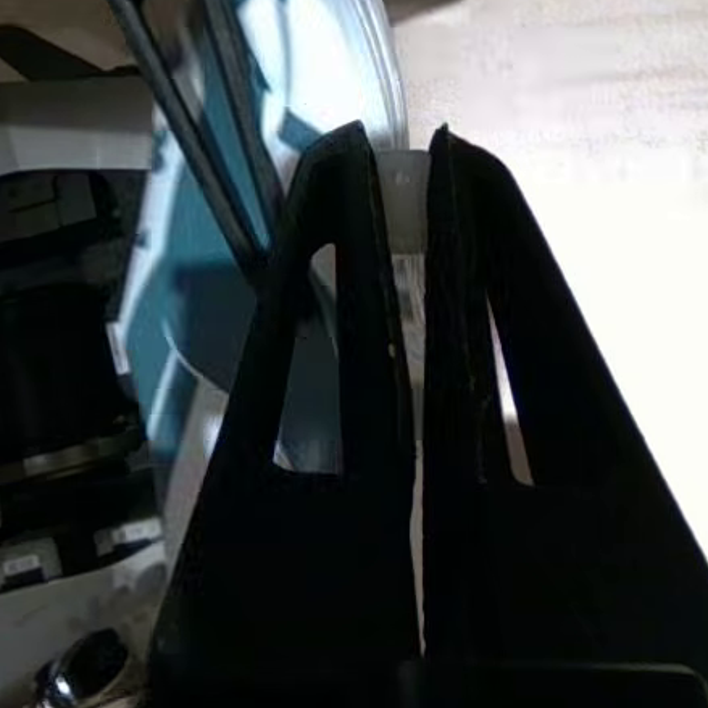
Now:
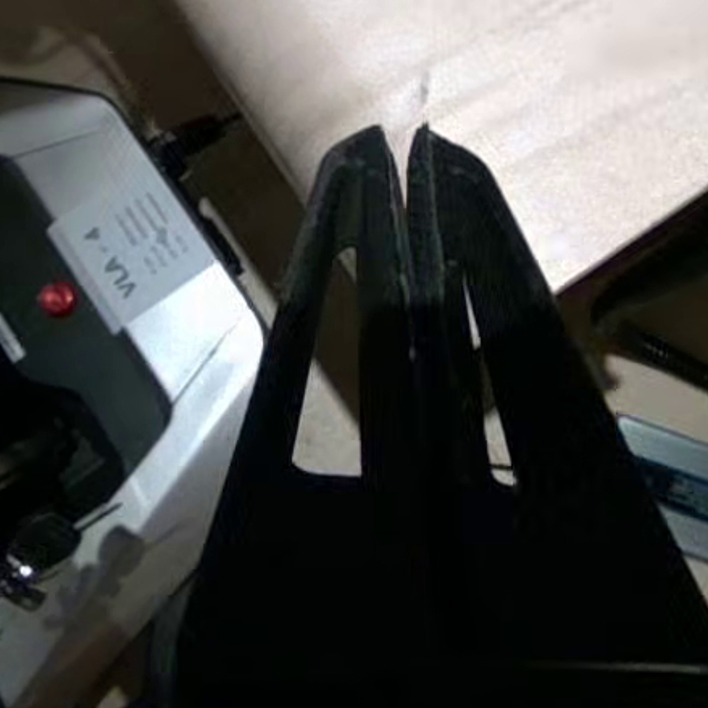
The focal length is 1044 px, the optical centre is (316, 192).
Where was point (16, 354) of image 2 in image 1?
[124, 366]
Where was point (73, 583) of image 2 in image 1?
[108, 596]
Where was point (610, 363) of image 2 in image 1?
hidden
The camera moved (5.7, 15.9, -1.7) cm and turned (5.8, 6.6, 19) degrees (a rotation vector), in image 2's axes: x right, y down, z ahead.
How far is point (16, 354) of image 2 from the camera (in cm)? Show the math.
In image 1: (124, 366)
Lens distortion: small
Corrected for the turn = (124, 366) rotated by (-5.8, -6.6, -19) degrees = (81, 558)
Parallax in y = 558 − 354 = 204 px
Pixels from centre = 558 − 192 = 366 px
Depth = (focal length × move down − pixels from centre × move ahead) ÷ parallax = (1044 × 15.9 − 366 × (-1.7)) ÷ 204 = (16599.6 − (-622.2)) ÷ 204 = 17221.8 ÷ 204 = 84.4 cm
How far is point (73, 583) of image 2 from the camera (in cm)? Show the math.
In image 1: (108, 596)
Lens distortion: small
Corrected for the turn = (108, 596) rotated by (-5.8, -6.6, -19) degrees = (142, 803)
Parallax in y = 803 − 583 = 220 px
Pixels from centre = 803 − 192 = 611 px
Depth = (focal length × move down − pixels from centre × move ahead) ÷ parallax = (1044 × 15.9 − 611 × (-1.7)) ÷ 220 = (16599.6 − (-1038.7)) ÷ 220 = 17638.3 ÷ 220 = 80.2 cm
